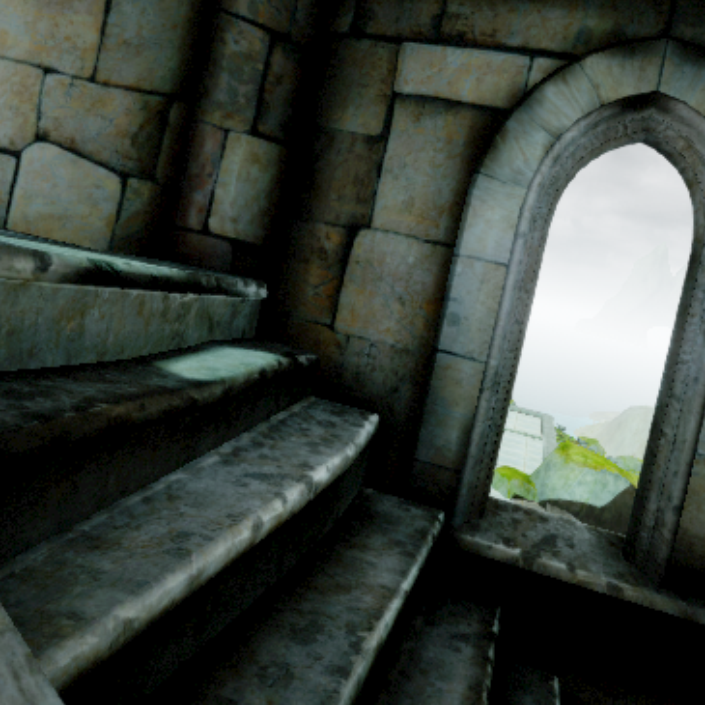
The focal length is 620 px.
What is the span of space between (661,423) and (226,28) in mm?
2477

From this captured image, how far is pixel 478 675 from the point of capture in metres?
2.02

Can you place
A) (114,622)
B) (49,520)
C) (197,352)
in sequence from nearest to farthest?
1. (114,622)
2. (49,520)
3. (197,352)

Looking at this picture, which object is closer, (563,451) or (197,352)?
(197,352)

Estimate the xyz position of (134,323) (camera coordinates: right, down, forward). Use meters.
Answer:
(-0.64, -0.09, 1.88)

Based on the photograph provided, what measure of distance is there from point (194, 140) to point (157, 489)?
1.59 m

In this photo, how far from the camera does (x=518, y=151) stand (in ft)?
8.16

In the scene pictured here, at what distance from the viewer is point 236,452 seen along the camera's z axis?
1943 mm

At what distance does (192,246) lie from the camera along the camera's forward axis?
269 centimetres

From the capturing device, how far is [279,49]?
266cm

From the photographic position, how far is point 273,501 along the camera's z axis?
166cm

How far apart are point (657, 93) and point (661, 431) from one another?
54.4 inches

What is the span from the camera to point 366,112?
8.83ft

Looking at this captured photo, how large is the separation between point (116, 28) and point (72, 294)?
1758mm

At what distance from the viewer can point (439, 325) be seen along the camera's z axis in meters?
2.66

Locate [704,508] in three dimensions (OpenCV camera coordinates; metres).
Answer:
(1.38, 0.61, 2.39)

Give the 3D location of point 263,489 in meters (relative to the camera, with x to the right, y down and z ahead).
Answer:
(-0.23, 0.36, 1.72)

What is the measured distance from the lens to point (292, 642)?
1555mm

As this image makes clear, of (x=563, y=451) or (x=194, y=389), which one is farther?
(x=563, y=451)

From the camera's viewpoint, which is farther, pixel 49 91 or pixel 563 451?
pixel 563 451

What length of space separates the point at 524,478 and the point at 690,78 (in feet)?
66.4

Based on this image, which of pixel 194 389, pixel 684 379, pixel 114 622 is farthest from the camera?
pixel 684 379

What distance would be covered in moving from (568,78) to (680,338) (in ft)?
3.89
